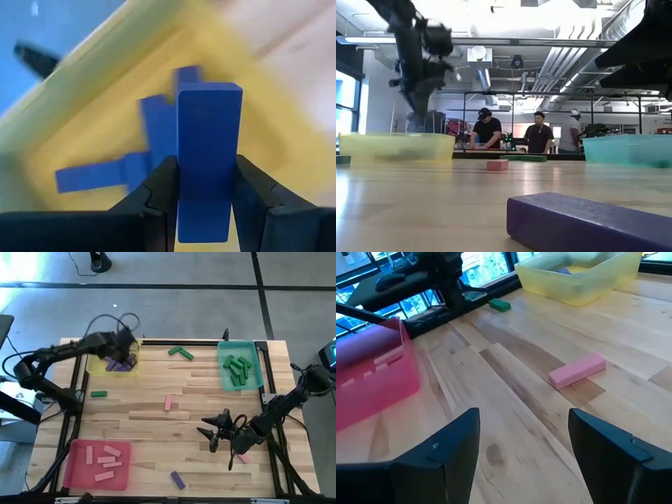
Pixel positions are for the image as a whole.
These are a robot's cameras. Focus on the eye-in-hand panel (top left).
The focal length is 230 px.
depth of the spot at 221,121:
9 centimetres
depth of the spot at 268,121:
20 centimetres
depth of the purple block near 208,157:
9 centimetres
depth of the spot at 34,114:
24 centimetres
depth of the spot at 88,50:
21 centimetres
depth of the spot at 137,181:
22 centimetres
